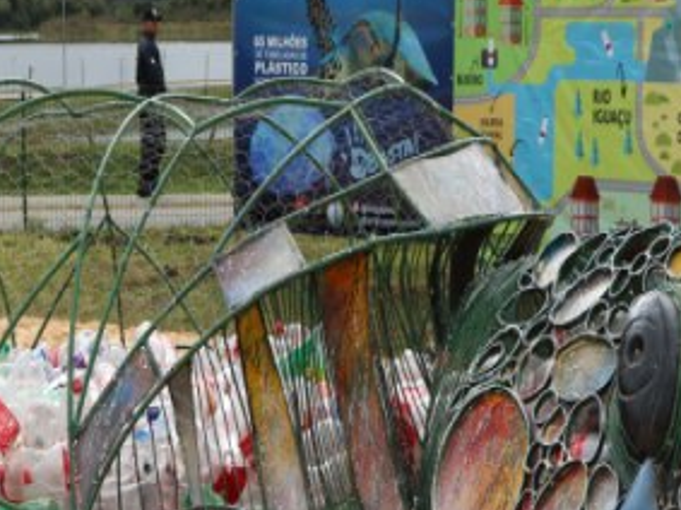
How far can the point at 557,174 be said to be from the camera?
512 inches

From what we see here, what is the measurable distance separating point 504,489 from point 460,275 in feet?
3.03

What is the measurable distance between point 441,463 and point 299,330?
60 cm

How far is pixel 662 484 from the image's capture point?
3.99 metres

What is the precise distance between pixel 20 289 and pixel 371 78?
5795 mm

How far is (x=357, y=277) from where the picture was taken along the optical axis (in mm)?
4908

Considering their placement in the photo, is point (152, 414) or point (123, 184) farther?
point (123, 184)

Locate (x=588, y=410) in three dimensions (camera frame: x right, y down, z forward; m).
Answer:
(0.51, 0.32, 4.18)

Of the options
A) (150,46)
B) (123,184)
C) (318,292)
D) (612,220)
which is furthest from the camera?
(150,46)

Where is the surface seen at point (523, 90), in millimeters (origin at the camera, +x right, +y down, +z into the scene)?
(1170, -1056, 13178)

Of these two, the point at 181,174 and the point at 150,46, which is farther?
the point at 150,46

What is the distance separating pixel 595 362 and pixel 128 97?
2.00m

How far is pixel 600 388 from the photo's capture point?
4.17 meters

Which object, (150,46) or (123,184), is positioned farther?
(150,46)

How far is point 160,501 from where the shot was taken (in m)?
5.03

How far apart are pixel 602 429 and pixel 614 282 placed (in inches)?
14.2

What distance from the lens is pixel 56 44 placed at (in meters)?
48.2

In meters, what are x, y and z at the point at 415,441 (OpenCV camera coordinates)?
(0.18, 0.45, 4.87)

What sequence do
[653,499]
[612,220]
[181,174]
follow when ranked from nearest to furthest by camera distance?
[653,499], [181,174], [612,220]

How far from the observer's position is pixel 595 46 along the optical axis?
12714mm

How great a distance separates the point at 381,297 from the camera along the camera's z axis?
501 cm

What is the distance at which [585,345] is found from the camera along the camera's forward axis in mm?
4253

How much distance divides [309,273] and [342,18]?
10.3 m
